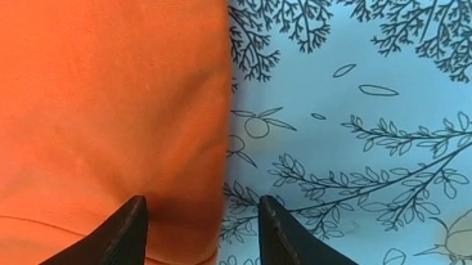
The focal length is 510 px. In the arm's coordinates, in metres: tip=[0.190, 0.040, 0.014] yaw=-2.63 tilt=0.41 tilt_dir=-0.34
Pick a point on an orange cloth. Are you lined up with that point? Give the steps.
Orange cloth: at (13, 66)
Where the gripper would land: (201, 207)
Offset right in the picture: about -0.053 m
Offset up in the picture: about 0.039 m
Picture right, in the arm's axes = (cos(yaw), sin(yaw)) = (cos(-2.63), sin(-2.63)) = (-0.872, -0.490)
Picture up, in the arm's axes = (-sin(yaw), cos(yaw)) = (0.490, -0.872)
Move = offset right * picture right + offset up * picture up = -0.053 * (-0.872, -0.490) + 0.039 * (0.490, -0.872) = (0.065, -0.008) m
New position = tip + move = (0.190, 0.040) + (0.065, -0.008) = (0.255, 0.032) m
Distance to move = sqrt(0.065^2 + (-0.008)^2) = 0.065 m
Lined up (within 0.02 m)? 0.065 >= 0.02, so no
